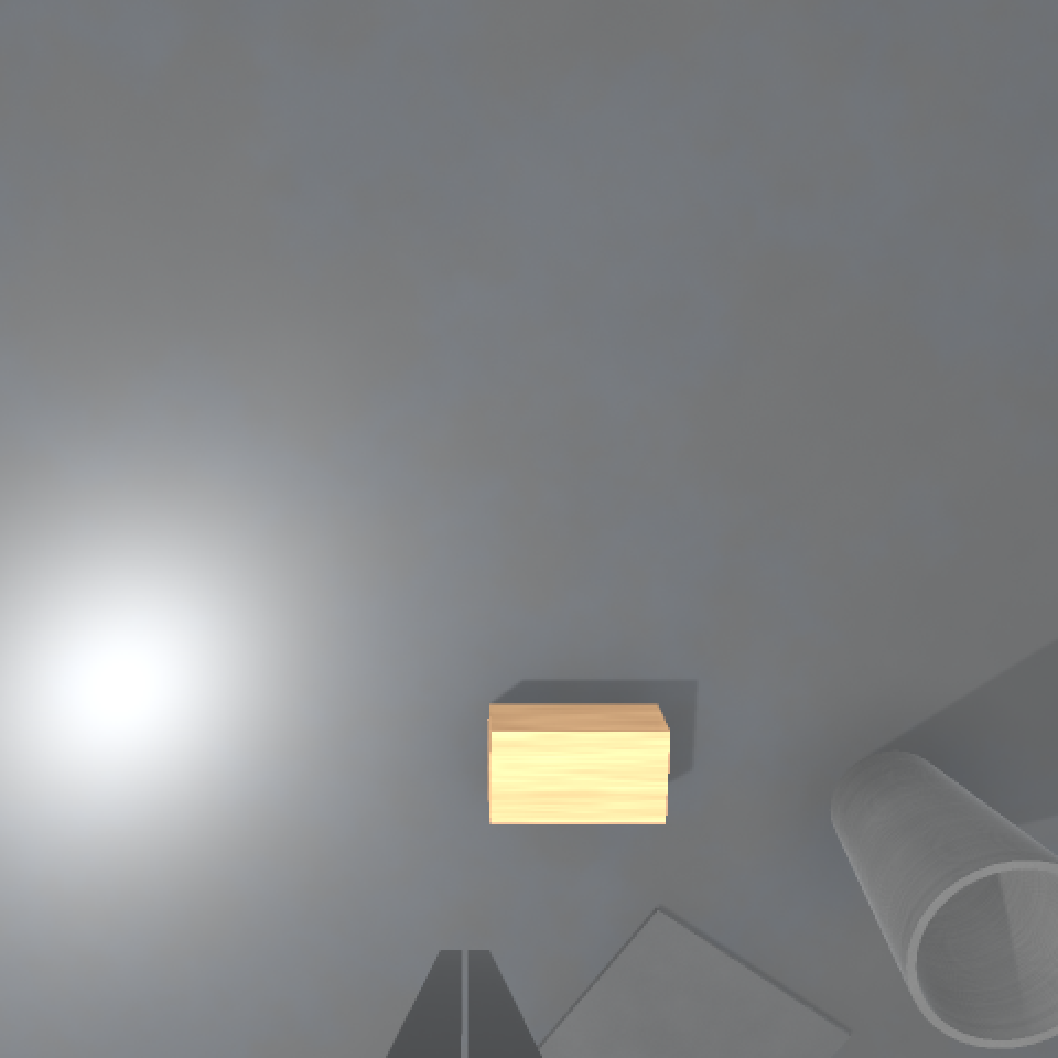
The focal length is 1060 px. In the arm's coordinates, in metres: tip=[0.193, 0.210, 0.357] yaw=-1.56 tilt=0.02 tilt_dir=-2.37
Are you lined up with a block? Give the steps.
Block: at (578, 763)
Where the gripper would land: (457, 495)
Error right in the image ≈ 0.044 m
Error up in the image ≈ -0.094 m
Image right, in the arm's axes = (cos(yaw), sin(yaw)) = (cos(-1.56), sin(-1.56)) = (0.011, -1.000)
Image up, in the arm's axes = (-sin(yaw), cos(yaw)) = (1.000, 0.011)
Move = error right · image right + error up · image up = 0.044 · (0.011, -1.000) + (-0.094) · (1.000, 0.011) = (-0.094, -0.045) m
Target = tip + move = (0.193, 0.210) + (-0.094, -0.045) = (0.099, 0.165) m
Distance to move = √((-0.094)² + (-0.045)²) = 0.104 m
Lined up (within 0.02 m)? 0.104 ≥ 0.02, so no
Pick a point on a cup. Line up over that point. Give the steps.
Cup: at (992, 931)
Where the gripper would land: (457, 495)
Error right in the image ≈ 0.187 m
Error up in the image ≈ -0.144 m
Image right, in the arm's axes = (cos(yaw), sin(yaw)) = (cos(-1.56), sin(-1.56)) = (0.011, -1.000)
Image up, in the arm's axes = (-sin(yaw), cos(yaw)) = (1.000, 0.011)
Move = error right · image right + error up · image up = 0.187 · (0.011, -1.000) + (-0.144) · (1.000, 0.011) = (-0.142, -0.189) m
Target = tip + move = (0.193, 0.210) + (-0.142, -0.189) = (0.051, 0.021) m
Distance to move = √((-0.142)² + (-0.189)²) = 0.236 m
Lined up to begin with (within 0.02 m)? 0.236 ≥ 0.02, so no
